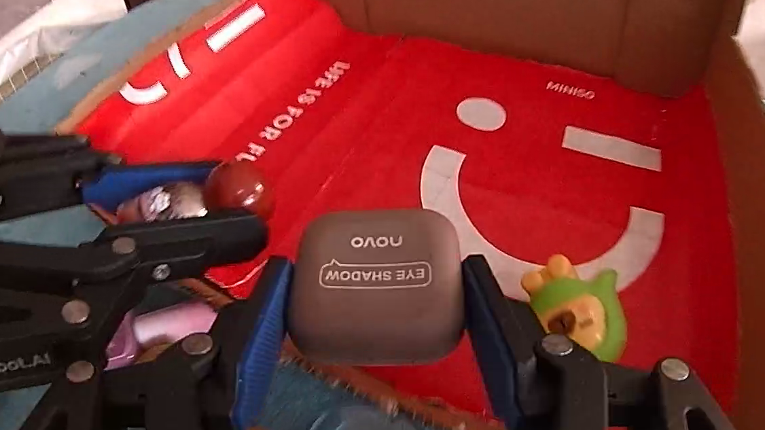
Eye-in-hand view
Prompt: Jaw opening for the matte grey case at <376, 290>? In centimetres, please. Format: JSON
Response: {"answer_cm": 4.6}

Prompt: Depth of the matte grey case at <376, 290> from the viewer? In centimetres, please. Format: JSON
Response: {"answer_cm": 10.5}

